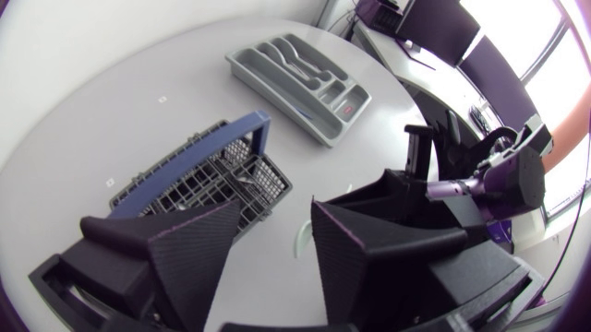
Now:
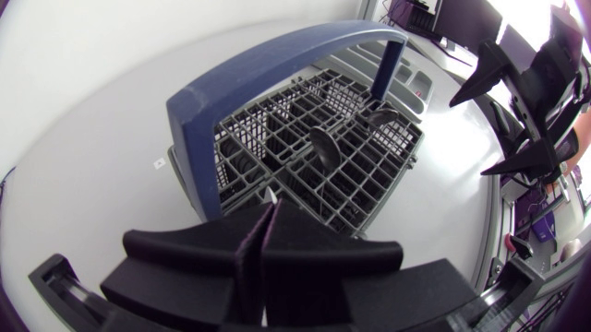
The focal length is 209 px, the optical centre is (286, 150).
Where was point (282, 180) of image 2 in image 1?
hidden
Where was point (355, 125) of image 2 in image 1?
[224, 184]
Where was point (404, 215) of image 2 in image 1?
[291, 235]
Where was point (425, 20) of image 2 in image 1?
[391, 20]
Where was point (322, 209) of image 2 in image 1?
hidden
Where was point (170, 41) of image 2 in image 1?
[122, 50]
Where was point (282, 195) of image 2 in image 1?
hidden
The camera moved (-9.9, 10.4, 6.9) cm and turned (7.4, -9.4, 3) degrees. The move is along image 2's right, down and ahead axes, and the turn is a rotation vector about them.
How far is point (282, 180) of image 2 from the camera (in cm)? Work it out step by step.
Same point in image 1: hidden, so can't triangulate
Depth ≈ 14.6 cm
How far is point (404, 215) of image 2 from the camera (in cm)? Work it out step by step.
Same point in image 1: (291, 235)
Lens distortion: too large to triangulate
Depth ≈ 26.4 cm
